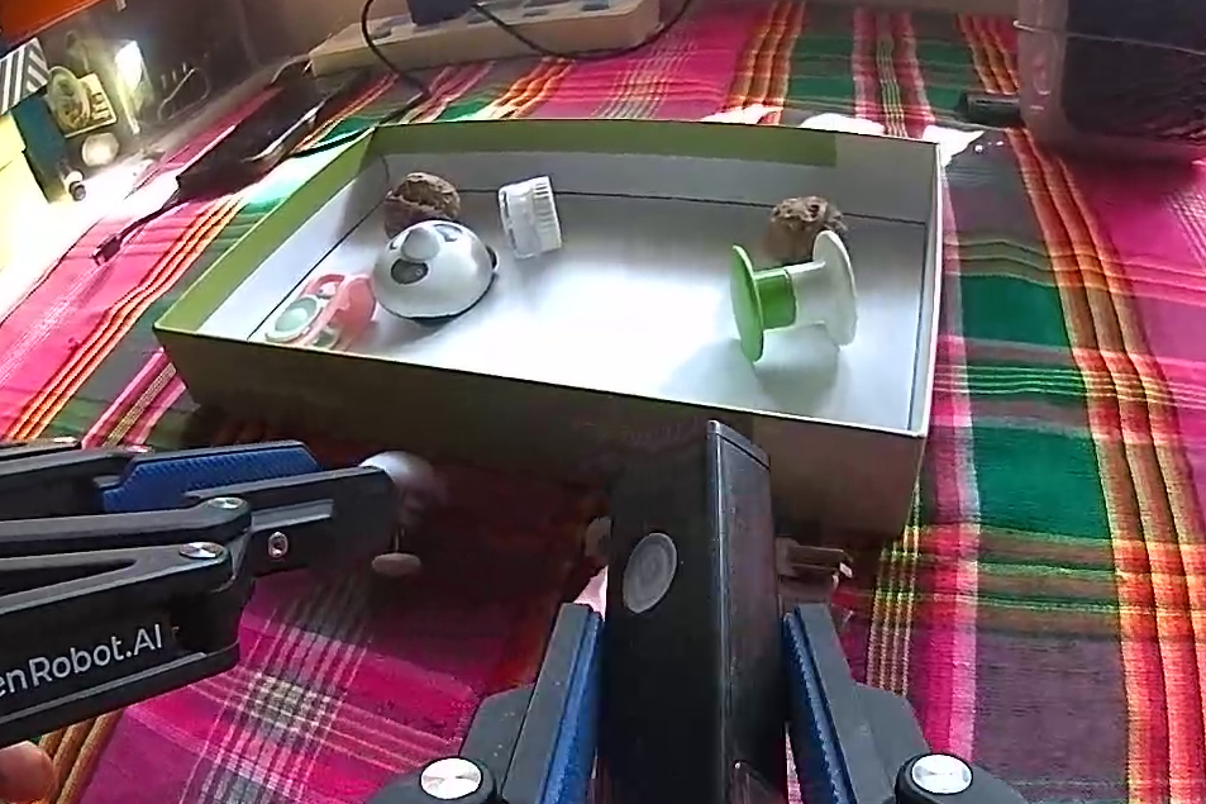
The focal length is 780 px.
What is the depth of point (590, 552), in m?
0.181
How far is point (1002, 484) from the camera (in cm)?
19.2
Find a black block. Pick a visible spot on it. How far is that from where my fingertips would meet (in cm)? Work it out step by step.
Where the fingertips would meet: at (690, 647), depth ~ 12.9 cm
Black block: at (691, 636), depth ~ 10.3 cm
Forward = object depth - fingertip depth = 10.3 - 12.9 = -2.6 cm
Right of the fingertips ~ 0.0 cm
Down from the fingertips ~ -0.9 cm
Straight-line distance = sqrt(forward**2 + right**2 + down**2) = sqrt((-2.6)**2 + 0.0**2 + (-0.9)**2) = 2.8 cm
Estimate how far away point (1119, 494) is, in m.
0.186
